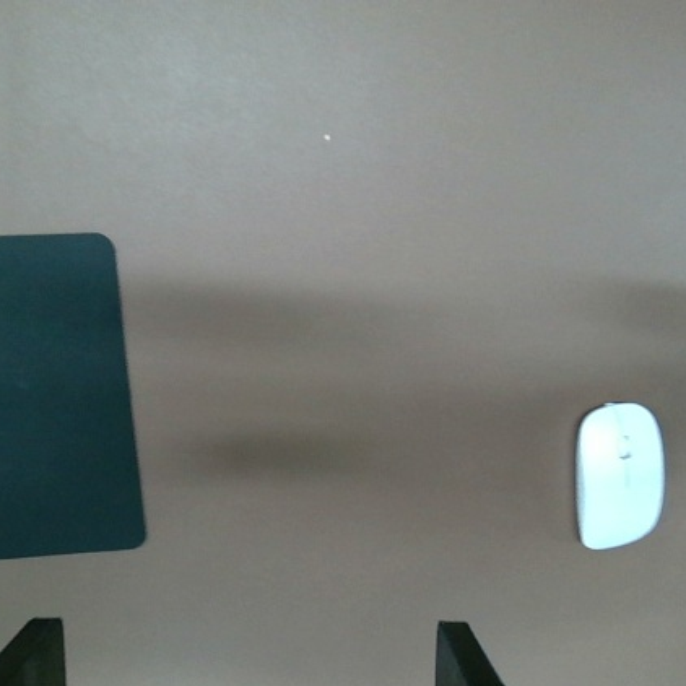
Input: Find: distance between gripper tips and the mouse at 620,473. No need to be exact.
Output: From the end effector fingertips to the mouse at 620,473 it is 14 in.
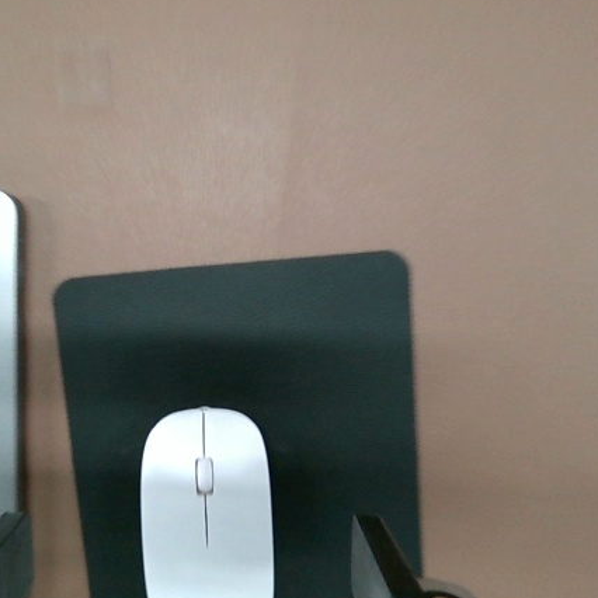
Input: Find: distance between gripper tips and the mouse at 207,538. No need to be exact.
Output: From the end effector fingertips to the mouse at 207,538 it is 3 in.
